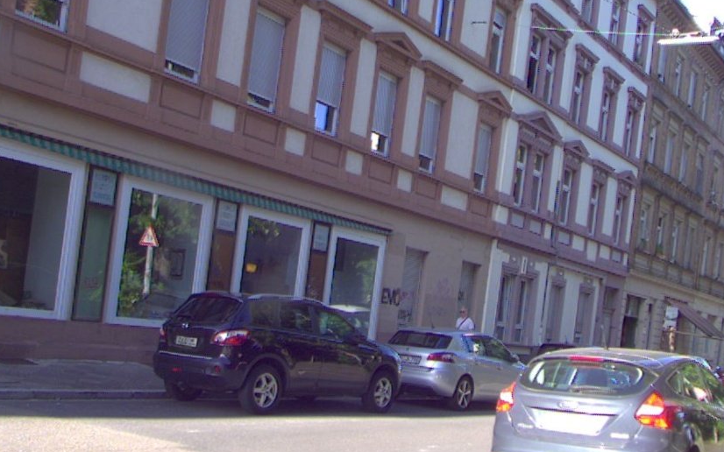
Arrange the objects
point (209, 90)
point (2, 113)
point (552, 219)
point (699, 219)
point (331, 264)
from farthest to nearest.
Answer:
point (699, 219), point (552, 219), point (331, 264), point (209, 90), point (2, 113)

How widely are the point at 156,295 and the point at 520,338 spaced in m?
14.4

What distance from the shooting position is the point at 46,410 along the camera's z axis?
383 inches

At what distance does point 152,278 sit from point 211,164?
2373 millimetres

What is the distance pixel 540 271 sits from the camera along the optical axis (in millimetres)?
27771

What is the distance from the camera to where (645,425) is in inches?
277

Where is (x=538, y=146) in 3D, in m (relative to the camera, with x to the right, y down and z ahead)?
(5.51, -2.33, 27.16)

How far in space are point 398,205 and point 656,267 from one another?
65.6 ft

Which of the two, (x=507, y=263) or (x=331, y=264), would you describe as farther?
(x=507, y=263)

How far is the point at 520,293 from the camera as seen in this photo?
26.8 meters

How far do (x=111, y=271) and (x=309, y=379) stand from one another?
4550 millimetres

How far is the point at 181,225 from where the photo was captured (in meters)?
16.8

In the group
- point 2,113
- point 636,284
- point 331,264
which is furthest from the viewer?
point 636,284

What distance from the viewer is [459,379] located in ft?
50.8

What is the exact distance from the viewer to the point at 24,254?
1504 centimetres

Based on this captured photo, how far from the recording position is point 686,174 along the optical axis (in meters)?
39.9

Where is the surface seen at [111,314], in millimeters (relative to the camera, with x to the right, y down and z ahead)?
(-4274, 1467, 14783)

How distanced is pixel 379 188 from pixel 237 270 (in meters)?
4.84

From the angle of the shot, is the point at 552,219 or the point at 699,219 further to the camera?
the point at 699,219

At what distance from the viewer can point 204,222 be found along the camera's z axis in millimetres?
16392

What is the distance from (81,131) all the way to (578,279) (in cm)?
2077

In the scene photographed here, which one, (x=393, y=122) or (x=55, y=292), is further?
(x=393, y=122)

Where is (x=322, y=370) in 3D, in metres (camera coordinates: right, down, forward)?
(-0.57, 2.02, 12.36)
